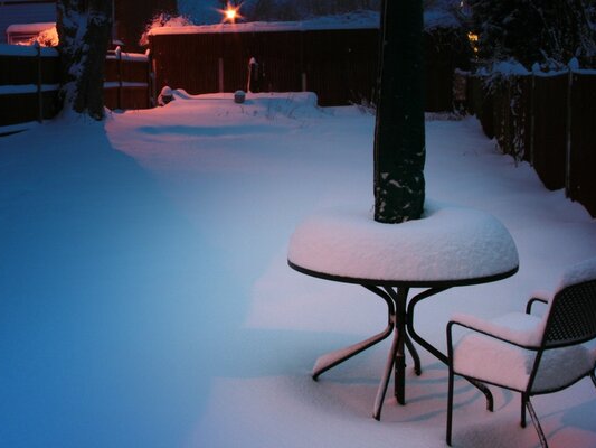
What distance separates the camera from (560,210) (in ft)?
34.0

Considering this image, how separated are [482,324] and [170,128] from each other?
14.0 metres

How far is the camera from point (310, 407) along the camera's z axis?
4966 mm

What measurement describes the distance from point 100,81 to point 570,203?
10383 millimetres

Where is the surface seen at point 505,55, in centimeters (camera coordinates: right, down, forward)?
(436, -353, 1794)

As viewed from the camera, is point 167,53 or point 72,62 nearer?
point 72,62

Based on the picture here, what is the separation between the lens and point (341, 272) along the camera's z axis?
15.5ft

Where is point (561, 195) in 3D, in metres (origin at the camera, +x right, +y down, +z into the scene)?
(3.36, -0.36, 10.91)

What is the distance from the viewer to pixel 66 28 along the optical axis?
56.4ft

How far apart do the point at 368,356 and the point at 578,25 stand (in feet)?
35.5

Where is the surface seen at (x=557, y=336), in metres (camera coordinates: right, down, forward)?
(1.22, 0.53, 4.03)

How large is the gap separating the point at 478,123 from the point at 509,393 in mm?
16496

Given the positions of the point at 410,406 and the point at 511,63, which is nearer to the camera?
the point at 410,406

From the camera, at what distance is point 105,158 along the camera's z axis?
46.0 feet

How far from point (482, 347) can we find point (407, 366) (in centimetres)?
127

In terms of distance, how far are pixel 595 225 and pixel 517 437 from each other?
5.35m

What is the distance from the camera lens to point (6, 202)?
36.0ft

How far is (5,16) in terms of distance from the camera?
36.8 meters

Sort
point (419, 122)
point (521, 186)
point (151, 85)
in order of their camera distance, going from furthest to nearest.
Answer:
point (151, 85) > point (521, 186) > point (419, 122)

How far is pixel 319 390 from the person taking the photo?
207 inches

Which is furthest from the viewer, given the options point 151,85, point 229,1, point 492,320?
point 229,1

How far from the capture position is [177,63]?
31135 millimetres

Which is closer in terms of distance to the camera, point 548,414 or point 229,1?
point 548,414
